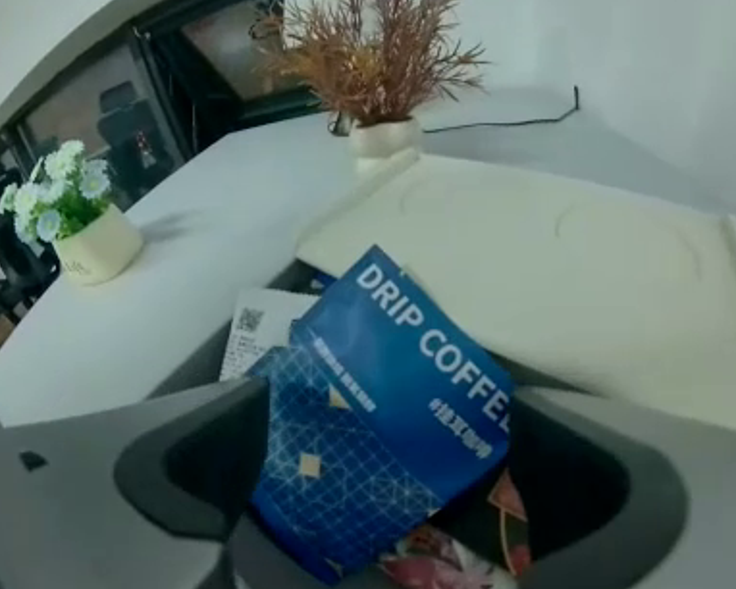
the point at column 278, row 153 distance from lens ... 21.4 inches
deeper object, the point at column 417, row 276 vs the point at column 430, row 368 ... the point at column 417, row 276
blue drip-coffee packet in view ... yes
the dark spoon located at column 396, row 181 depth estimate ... not visible
